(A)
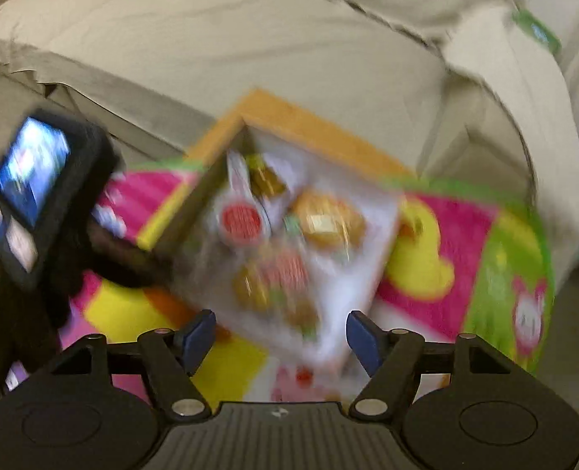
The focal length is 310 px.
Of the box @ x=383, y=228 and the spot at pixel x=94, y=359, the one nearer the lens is the spot at pixel x=94, y=359.
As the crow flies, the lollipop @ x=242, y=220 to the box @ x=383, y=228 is 160 mm.
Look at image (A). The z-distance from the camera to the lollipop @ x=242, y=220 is 315 mm.
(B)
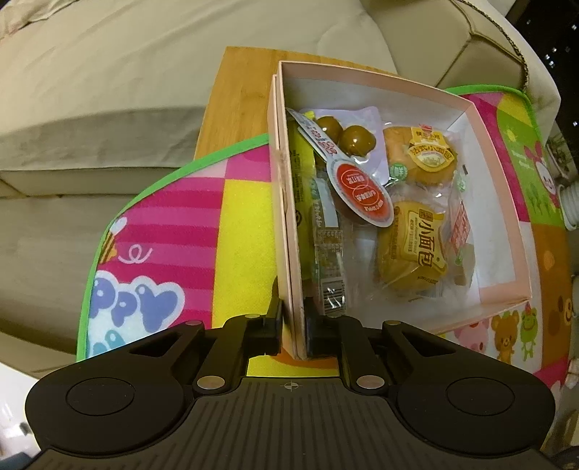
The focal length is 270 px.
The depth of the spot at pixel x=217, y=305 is 184 mm.
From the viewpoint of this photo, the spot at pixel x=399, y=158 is 190 mm away.
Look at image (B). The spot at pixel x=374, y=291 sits 178 mm from the camera.
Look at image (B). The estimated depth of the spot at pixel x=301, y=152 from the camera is 177 mm.
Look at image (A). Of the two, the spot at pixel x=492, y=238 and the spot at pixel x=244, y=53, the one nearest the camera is the spot at pixel x=492, y=238.
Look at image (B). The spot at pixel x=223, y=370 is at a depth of 65 mm.
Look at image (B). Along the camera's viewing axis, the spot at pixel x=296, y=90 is 181 mm out.
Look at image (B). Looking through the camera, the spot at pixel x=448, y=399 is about 49 mm away.
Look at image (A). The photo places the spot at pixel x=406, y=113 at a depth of 581 mm.
